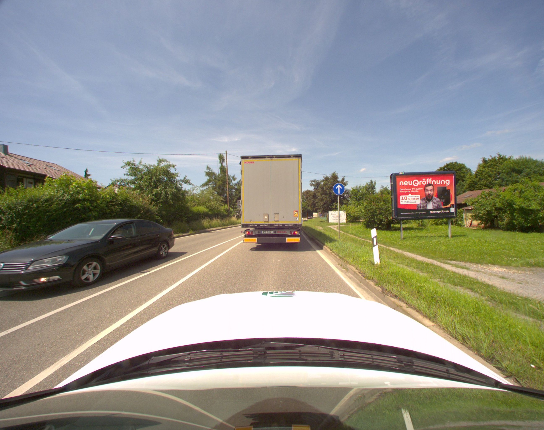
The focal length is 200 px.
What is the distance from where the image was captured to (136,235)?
6070mm

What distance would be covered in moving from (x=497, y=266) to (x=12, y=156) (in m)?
45.2

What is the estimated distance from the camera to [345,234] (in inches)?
642

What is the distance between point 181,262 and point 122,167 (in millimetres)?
13373

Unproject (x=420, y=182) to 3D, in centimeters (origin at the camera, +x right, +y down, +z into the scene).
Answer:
(873, -184, 1231)

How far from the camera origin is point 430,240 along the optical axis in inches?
456

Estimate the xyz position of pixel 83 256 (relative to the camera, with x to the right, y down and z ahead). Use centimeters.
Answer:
(-454, 99, 480)

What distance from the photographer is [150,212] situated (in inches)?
565

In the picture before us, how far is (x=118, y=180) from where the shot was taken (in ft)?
52.9

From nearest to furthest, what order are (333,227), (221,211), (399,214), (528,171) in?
(399,214) → (333,227) → (221,211) → (528,171)

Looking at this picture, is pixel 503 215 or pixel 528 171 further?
pixel 528 171

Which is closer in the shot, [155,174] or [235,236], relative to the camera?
[235,236]

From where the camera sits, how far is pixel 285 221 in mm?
8431

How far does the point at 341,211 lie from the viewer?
1198 inches

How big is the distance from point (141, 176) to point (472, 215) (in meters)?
27.1

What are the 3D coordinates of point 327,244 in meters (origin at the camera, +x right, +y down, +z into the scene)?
(2.16, 1.25, 8.42)

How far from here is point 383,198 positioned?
1935 cm

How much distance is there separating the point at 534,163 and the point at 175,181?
54421mm

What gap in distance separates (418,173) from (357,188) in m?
56.1

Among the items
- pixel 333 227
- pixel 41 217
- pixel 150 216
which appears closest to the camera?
pixel 41 217

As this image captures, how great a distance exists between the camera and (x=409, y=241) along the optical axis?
11.5m

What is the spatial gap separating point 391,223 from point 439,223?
7.06 meters

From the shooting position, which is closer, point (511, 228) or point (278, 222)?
point (278, 222)
